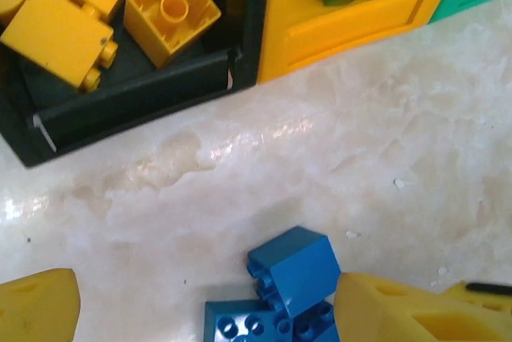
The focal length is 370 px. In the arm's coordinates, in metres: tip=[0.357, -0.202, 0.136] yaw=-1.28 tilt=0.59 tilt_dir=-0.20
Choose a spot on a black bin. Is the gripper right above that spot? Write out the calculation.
Black bin: at (134, 103)
Spot straight below the gripper: (142, 227)
Gap right in the picture ~ -0.010 m
Gap up in the picture ~ 0.063 m
Picture right, in the arm's axes = (cos(yaw), sin(yaw)) = (cos(-1.28), sin(-1.28)) = (0.287, -0.958)
Picture up, in the arm's axes = (-sin(yaw), cos(yaw)) = (0.958, 0.287)
Move = gap right * picture right + gap up * picture up = -0.010 * (0.287, -0.958) + 0.063 * (0.958, 0.287) = (0.057, 0.028) m
New position = tip + move = (0.357, -0.202) + (0.057, 0.028) = (0.414, -0.174) m
Distance to move = sqrt(0.057**2 + 0.028**2) = 0.064 m
Lined up (within 0.02 m)? 0.064 >= 0.02, so no
